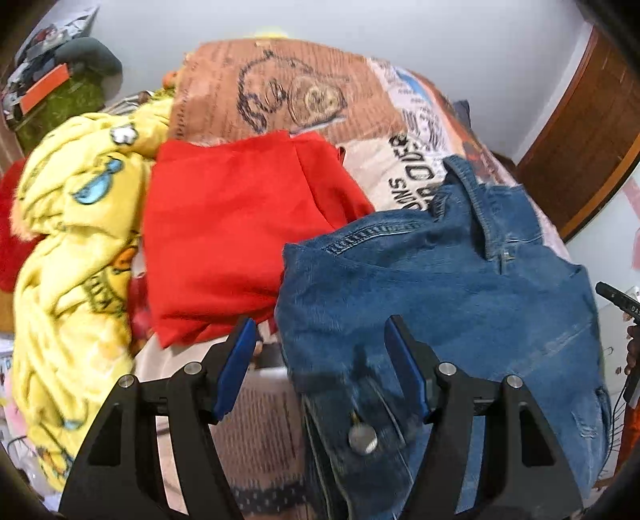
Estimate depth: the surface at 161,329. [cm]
That's 16.7 centimeters.

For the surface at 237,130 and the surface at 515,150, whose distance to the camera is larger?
The farther one is the surface at 515,150.

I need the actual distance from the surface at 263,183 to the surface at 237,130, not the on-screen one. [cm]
Looks like 16.9 centimeters.

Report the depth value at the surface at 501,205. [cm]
Its depth is about 24.2 centimeters.

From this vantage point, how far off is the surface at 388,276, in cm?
I'd estimate 18.6 centimeters.

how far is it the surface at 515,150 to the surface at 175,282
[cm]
I get 251.8 centimeters.

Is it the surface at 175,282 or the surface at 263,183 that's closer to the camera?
Closer: the surface at 175,282

